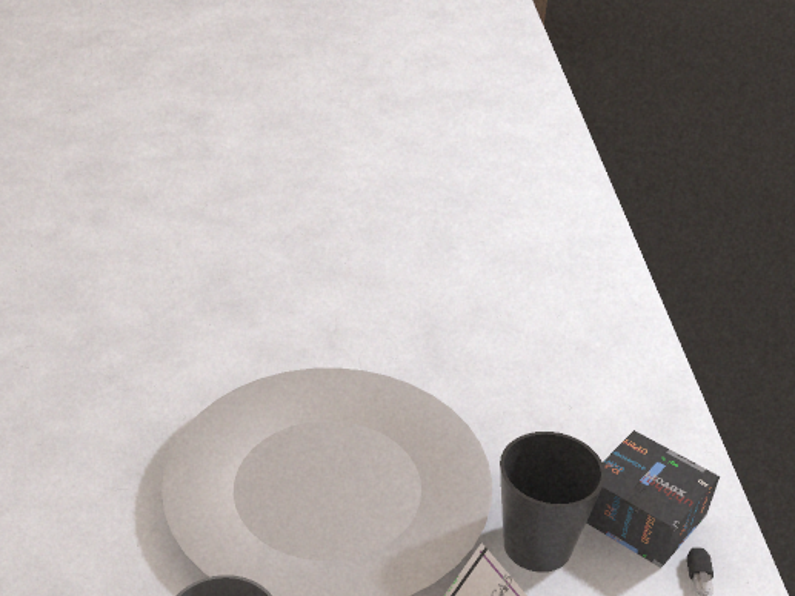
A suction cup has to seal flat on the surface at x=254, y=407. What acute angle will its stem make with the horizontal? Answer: 80 deg
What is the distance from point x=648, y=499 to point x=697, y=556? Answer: 2 inches
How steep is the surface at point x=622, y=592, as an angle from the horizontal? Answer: 0 deg
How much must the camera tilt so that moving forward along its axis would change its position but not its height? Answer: 38 deg
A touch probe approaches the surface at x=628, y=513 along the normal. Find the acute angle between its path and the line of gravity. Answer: 89 deg
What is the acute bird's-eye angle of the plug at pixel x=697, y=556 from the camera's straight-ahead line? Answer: 3 deg
